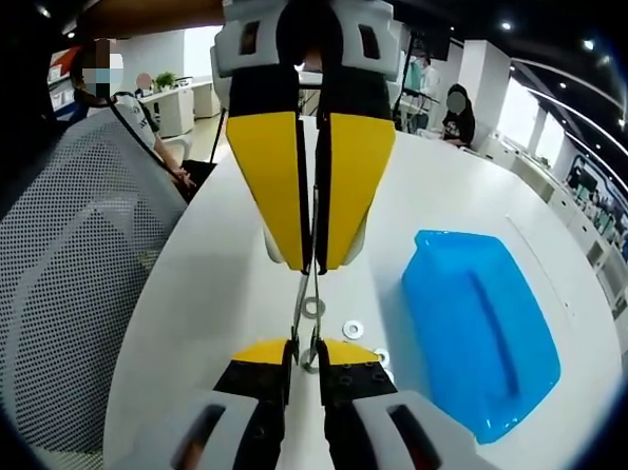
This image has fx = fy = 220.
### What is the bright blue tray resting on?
The blue tray is resting on the white table.

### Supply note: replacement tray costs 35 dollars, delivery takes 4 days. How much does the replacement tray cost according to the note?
35 dollars

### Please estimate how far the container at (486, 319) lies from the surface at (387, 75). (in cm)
22.5 cm

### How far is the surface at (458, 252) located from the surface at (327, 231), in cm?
17.7 cm

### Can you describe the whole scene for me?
A gripper with yellow and black fingers reaches over a white table where a few small metal rings and a blue tray are lying. A mesh-backed chair stands on the left. Behind the table is a bright office-like room with people, white desks and ceiling lights.

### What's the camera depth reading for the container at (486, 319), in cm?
16.2 cm

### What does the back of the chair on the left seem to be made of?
Grey mesh fabric

